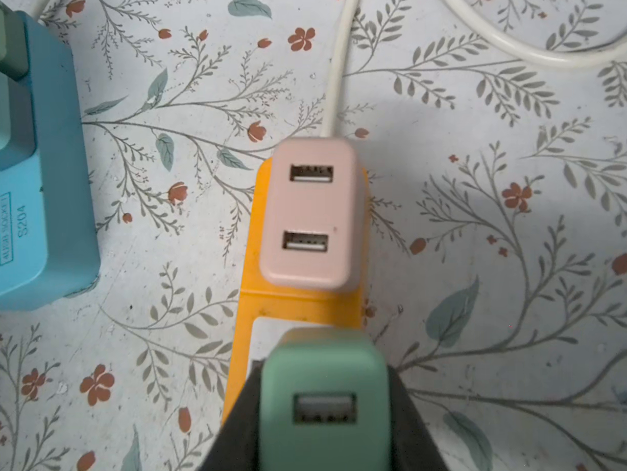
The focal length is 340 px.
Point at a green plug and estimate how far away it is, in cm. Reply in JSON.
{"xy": [325, 414], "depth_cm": 6.7}
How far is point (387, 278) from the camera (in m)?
0.16
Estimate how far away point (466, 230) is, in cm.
16.0
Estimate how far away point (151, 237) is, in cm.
18.4
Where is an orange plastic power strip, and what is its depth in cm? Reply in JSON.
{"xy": [264, 299], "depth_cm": 13.5}
